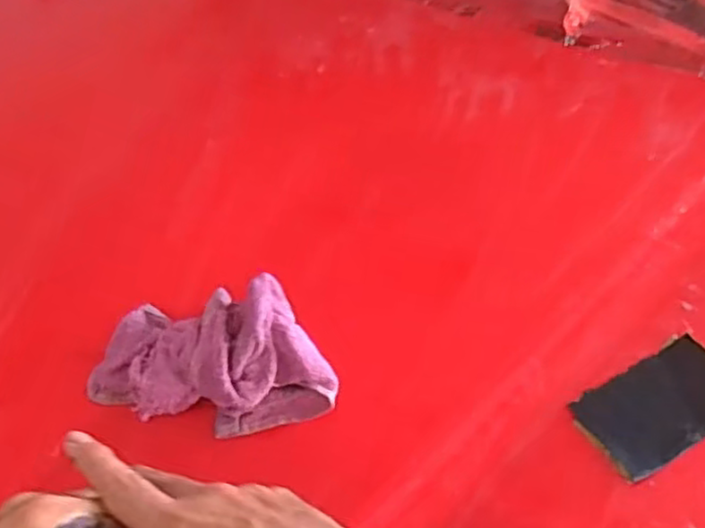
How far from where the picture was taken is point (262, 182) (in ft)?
2.19

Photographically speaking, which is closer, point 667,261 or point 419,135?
point 667,261

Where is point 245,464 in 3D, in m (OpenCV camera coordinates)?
(-0.078, 0.148, 0.528)

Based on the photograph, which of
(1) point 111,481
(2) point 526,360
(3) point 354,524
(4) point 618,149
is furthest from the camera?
(4) point 618,149

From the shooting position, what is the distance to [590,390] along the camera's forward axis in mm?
537

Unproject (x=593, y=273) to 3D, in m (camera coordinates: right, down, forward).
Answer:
(0.200, 0.008, 0.587)

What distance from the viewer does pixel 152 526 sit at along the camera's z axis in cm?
36.8

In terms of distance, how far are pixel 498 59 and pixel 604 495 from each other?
0.44 metres

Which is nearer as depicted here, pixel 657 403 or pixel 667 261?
pixel 657 403

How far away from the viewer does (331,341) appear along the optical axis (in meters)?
0.57

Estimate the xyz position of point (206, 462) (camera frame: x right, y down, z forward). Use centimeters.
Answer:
(-10.7, 14.5, 52.9)

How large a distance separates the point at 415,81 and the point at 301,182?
0.17m

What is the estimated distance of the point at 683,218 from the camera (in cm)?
60.5

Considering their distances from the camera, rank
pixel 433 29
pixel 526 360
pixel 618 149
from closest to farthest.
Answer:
pixel 526 360, pixel 618 149, pixel 433 29

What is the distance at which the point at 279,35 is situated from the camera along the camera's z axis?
2.627 feet

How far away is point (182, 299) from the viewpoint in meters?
0.61

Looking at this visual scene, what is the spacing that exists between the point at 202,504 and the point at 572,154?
17.66 inches

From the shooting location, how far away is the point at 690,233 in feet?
1.96

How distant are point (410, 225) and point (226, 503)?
1.064 feet

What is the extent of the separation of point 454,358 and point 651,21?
1.433 feet

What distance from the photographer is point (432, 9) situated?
788 millimetres

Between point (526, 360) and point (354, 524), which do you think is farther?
point (526, 360)

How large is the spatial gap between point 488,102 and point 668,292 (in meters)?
0.25
